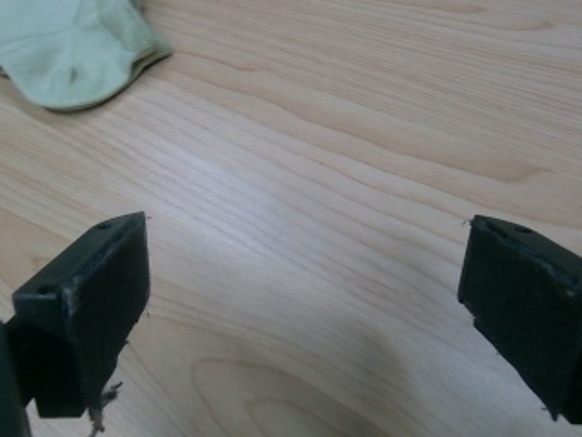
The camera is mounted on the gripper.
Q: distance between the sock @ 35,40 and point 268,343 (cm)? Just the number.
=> 20.0
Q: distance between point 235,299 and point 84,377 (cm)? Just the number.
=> 7.3
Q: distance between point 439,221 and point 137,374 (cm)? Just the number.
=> 11.9
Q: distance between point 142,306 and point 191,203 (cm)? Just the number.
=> 7.2
